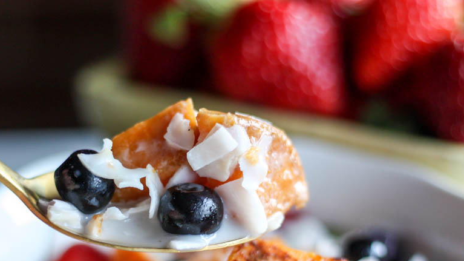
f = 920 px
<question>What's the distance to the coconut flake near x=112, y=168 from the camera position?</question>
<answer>Roughly 19.1 cm.</answer>
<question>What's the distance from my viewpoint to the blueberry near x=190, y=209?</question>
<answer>18.5 cm from the camera.</answer>
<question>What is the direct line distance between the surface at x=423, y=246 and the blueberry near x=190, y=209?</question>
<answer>roughly 9.2 cm</answer>
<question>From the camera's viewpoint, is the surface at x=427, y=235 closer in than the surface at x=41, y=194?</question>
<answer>No</answer>
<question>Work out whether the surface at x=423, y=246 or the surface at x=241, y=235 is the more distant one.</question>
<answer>The farther one is the surface at x=423, y=246.</answer>
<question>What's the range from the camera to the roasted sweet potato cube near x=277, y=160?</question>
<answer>19.6 cm from the camera.</answer>
